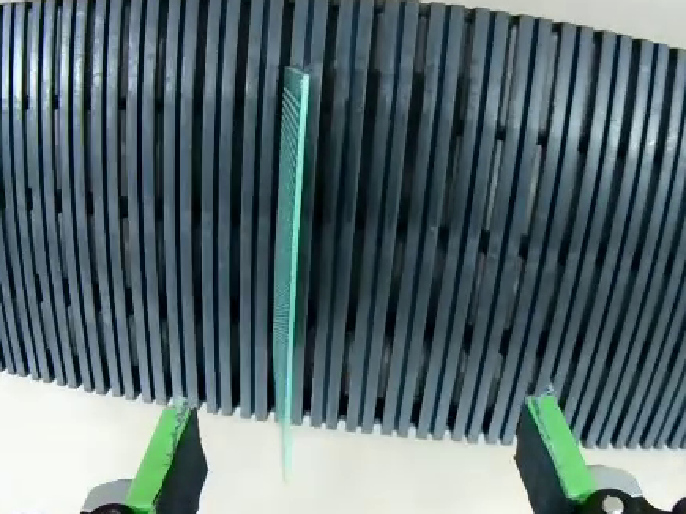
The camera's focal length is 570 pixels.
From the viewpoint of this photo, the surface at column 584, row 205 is 201 millimetres away.
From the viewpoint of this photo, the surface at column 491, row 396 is 236 millimetres away.
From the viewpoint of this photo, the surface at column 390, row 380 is 234 millimetres away.
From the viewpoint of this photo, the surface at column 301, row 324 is 229 millimetres away.
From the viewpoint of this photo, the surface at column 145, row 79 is 202 millimetres away.
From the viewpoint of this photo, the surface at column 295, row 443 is 261 millimetres away.
